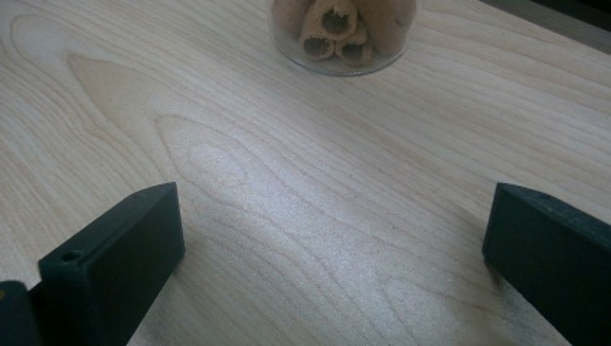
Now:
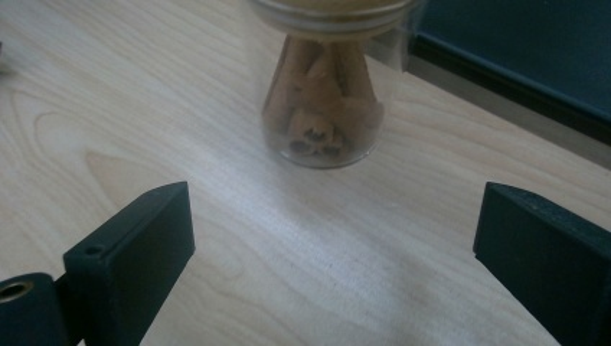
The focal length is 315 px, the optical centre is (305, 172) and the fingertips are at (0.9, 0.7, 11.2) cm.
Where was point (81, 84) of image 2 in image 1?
out of view
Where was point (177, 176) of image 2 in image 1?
[172, 80]
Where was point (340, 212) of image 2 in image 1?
[362, 120]
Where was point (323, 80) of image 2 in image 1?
out of view
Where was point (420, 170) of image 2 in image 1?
[454, 81]
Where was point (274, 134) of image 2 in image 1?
[286, 39]
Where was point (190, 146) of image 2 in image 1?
[188, 50]
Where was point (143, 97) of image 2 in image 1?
[136, 1]
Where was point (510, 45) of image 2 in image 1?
out of view
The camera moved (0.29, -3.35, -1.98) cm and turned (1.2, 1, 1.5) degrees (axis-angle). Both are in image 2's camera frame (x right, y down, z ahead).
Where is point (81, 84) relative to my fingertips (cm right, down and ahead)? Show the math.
Same point in image 1: out of view, so can't triangulate
Depth by eye ≈ 16.6 cm
Right of the camera = (x - centre x) × depth / focal length = (81 - 305) × 16.6 / 315 = -11.8 cm
Down from the camera = (y - centre y) × depth / focal length = (84 - 172) × 16.6 / 315 = -4.6 cm
Offset = (right, down, depth) - fingertips = (-11.8, -4.6, 16.6) - (0.9, 0.7, 11.2) = (-12.7, -5.3, 5.4) cm
Between the fingers? no
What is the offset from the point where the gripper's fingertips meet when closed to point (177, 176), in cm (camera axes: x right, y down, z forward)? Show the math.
Same point in image 1: (172, 80)
Lens distortion: small
Corrected for the turn = (172, 80) rotated by (-1.2, -1, -1.5) degrees = (164, 90)
Shift in y = 90 - 176 = -86 px
Pixels from centre = 90 - 172 = -82 px
Depth = (focal length × move down - pixels from centre × move ahead) / shift = (315 × (-3.35) - (-82) × (-1.98)) / (-86) = (-1055.25 - 162.36) / (-86) = -1217.61 / (-86) = 14.2 cm
Right of the camera = (x - centre x) × depth / focal length = (177 - 305) × 14.2 / 315 = -5.8 cm
Down from the camera = (y - centre y) × depth / focal length = (176 - 172) × 14.2 / 315 = 0.2 cm
Offset = (right, down, depth) - fingertips = (-5.8, 0.2, 14.2) - (0.9, 0.7, 11.2) = (-6.7, -0.5, 3.0) cm
Between the fingers? no
